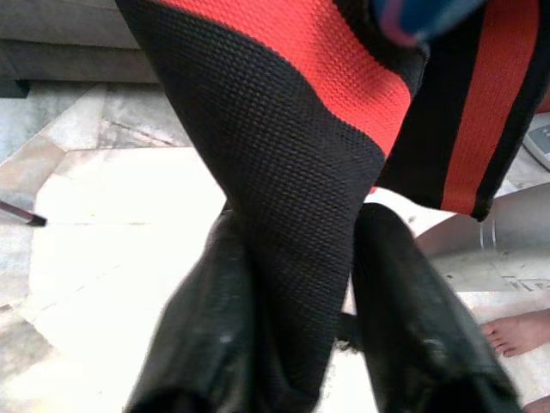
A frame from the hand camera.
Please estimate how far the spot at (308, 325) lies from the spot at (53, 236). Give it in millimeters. 930 millimeters
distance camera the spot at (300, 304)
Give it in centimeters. 6.6 centimeters
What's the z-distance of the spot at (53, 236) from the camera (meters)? 0.822 meters
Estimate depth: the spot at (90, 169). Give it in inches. 36.2 inches
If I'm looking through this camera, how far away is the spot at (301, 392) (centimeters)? 7.2 centimeters
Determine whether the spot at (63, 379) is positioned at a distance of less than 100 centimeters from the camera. Yes
